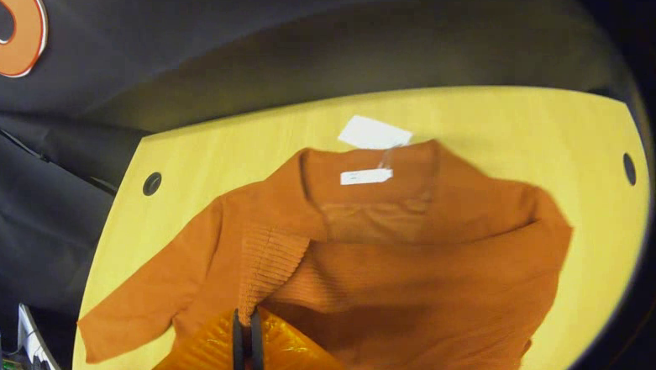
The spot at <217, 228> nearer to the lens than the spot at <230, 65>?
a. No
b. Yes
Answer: a
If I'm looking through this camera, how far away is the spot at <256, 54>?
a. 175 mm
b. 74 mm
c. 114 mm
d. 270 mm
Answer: d
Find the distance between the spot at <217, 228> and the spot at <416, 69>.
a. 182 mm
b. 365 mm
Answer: b
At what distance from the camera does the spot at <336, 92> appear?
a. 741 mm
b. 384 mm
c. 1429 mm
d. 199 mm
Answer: b
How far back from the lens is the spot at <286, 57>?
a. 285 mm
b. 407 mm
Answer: a
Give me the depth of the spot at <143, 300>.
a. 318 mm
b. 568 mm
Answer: a
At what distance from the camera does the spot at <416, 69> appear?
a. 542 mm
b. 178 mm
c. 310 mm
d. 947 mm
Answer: c
